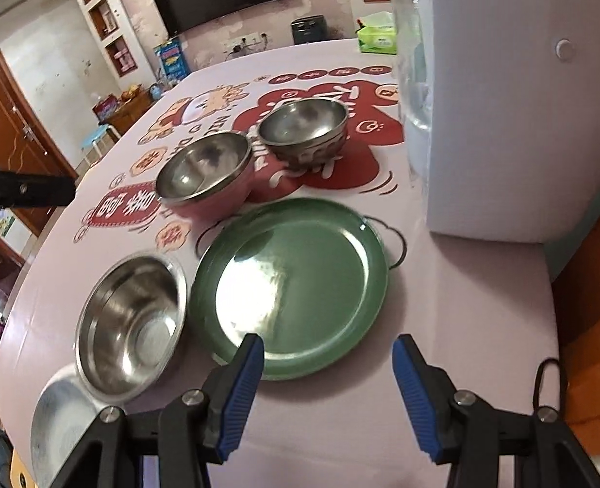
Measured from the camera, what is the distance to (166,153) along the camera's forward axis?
1.667 ft

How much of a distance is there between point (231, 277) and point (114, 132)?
8.708 ft

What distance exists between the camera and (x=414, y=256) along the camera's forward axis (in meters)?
0.246

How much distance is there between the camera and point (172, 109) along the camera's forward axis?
674mm

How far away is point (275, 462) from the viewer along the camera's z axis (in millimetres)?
172

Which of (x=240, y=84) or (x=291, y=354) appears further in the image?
(x=240, y=84)

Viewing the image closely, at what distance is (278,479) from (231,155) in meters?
0.318

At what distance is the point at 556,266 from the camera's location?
0.661 feet

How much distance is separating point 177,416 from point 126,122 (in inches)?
108.05

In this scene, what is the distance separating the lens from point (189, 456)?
5.3 cm

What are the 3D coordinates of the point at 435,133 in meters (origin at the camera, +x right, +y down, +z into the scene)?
(0.078, -0.066, 0.154)

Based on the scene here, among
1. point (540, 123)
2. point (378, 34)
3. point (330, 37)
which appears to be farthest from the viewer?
point (330, 37)

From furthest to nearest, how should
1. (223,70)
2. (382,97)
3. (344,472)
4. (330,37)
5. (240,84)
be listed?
(330,37) > (223,70) > (240,84) > (382,97) > (344,472)

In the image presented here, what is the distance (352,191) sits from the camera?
31.3 centimetres

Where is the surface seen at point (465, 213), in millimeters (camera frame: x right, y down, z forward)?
(122, -25, 197)

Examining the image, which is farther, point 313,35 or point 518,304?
point 313,35

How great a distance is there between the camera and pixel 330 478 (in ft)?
0.514

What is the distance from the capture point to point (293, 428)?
0.186 meters

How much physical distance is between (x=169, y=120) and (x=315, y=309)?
62.2 cm

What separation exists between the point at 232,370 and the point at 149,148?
1.984 feet

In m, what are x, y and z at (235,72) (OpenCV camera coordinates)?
(-0.191, -0.483, 0.724)

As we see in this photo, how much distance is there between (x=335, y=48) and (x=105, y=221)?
2.208ft

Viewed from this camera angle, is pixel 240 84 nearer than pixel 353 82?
No
